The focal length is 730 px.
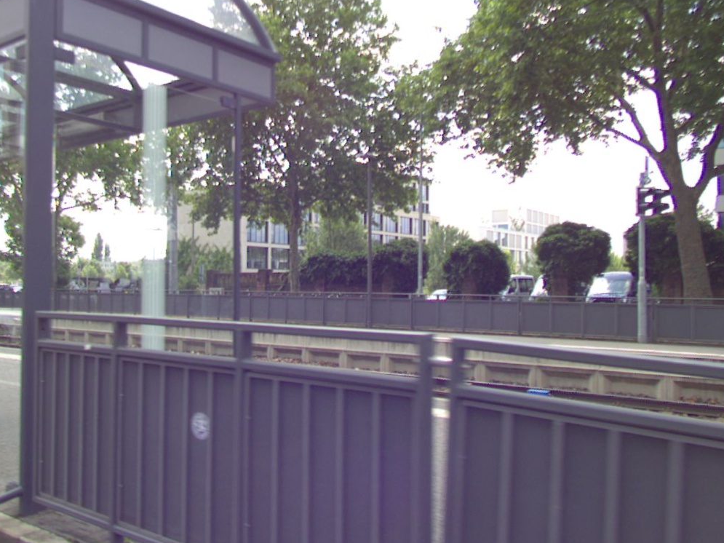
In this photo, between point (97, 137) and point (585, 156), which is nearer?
point (97, 137)

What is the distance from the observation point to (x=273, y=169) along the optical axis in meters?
32.7

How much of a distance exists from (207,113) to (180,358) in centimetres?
1242

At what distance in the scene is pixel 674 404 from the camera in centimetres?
1123

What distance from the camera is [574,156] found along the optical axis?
33.4m

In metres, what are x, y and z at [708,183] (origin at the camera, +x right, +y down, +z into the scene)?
(10.59, -2.68, 24.22)

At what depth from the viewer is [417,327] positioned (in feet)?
62.9

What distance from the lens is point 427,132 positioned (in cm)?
2507

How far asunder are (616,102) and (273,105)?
87.0 feet

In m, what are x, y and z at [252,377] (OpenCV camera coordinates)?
(-2.05, 1.92, 13.40)

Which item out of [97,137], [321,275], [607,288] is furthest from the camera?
[321,275]

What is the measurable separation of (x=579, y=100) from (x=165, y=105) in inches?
879

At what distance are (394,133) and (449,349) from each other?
1868cm

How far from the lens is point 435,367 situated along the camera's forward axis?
14.0 metres

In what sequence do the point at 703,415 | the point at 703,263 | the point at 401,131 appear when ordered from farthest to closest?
the point at 401,131 > the point at 703,263 > the point at 703,415

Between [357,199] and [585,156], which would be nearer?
[357,199]

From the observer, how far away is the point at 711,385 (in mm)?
11525

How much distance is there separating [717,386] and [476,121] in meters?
16.0

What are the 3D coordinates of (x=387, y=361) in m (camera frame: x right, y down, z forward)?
(0.46, 1.72, 14.51)

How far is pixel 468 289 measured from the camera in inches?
1507

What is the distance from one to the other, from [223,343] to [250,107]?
12802 millimetres

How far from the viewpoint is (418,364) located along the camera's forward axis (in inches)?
559

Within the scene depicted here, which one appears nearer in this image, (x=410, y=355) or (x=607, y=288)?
(x=410, y=355)
